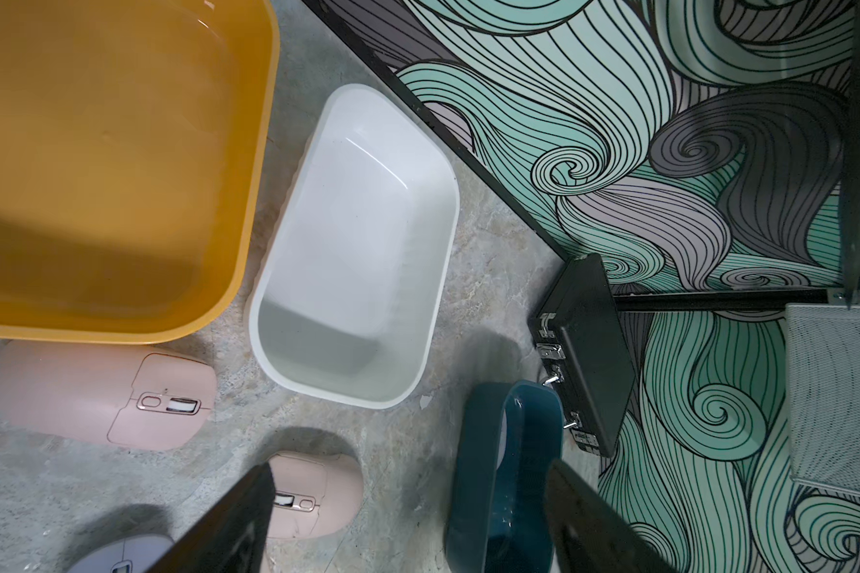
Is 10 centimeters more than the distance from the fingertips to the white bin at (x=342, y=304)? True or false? False
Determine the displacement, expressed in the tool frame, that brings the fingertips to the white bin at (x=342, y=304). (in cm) Using the gripper's own axes, the move from the fingertips to the white bin at (x=342, y=304) is 6.6 centimeters left, 7.3 centimeters down and 22.1 centimeters forward.
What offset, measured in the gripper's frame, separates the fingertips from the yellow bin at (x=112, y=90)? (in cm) Go 19.8 centimeters left, 10.0 centimeters up and 18.9 centimeters forward.
